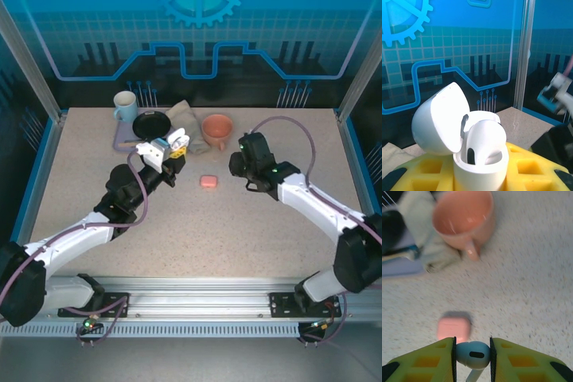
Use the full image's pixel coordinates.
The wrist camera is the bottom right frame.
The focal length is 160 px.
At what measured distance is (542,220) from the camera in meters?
0.309

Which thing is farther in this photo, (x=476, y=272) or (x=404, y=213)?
(x=404, y=213)

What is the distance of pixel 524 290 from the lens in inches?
10.68

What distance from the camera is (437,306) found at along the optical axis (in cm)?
30.4

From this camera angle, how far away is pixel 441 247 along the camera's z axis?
0.302m

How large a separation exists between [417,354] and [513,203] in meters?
0.362

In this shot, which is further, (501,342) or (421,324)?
(421,324)

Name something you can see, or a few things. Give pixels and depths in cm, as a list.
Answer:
- salmon cup [462, 216]: 32.9 cm
- closed salmon-pink case [453, 327]: 25.9 cm

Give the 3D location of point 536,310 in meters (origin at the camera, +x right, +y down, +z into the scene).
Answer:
(0.095, 0.038, 0.255)

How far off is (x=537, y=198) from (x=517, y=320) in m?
0.259

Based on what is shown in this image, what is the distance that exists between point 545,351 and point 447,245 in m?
0.249

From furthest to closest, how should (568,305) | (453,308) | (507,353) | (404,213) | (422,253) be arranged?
(404,213)
(422,253)
(453,308)
(568,305)
(507,353)

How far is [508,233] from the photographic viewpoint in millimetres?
319

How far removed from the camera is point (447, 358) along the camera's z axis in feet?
0.214

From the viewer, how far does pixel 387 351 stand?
0.299 m

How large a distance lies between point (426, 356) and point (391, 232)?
42.4 centimetres

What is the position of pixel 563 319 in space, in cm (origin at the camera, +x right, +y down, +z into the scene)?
(13.2, 5.0, 24.1)

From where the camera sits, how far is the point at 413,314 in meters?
0.313
